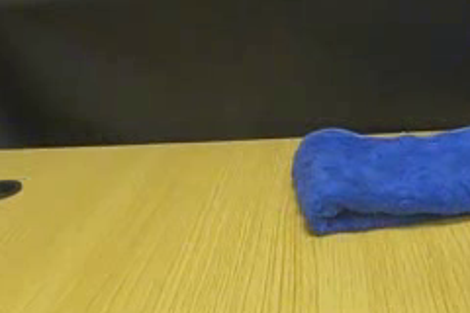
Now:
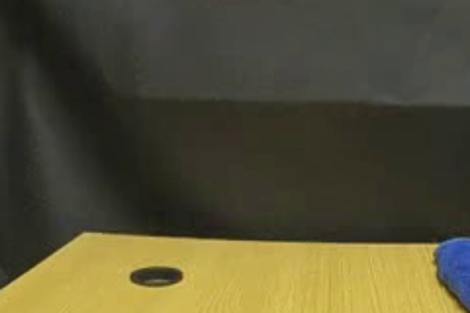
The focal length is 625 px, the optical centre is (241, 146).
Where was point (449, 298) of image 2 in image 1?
[291, 202]
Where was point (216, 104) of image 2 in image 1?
[67, 7]
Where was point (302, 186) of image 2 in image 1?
[164, 86]
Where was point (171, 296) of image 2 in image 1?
out of view
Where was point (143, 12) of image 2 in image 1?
out of view
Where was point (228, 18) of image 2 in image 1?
out of view
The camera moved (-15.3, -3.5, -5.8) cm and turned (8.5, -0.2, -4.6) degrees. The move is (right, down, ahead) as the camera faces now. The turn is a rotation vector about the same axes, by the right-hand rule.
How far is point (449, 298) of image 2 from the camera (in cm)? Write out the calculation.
Match in image 1: (291, 202)
Lens distortion: too large to triangulate
Depth by eye ≈ 54.1 cm
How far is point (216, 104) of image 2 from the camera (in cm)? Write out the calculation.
Match in image 1: (67, 7)
Lens distortion: too large to triangulate
Depth by eye ≈ 75.3 cm
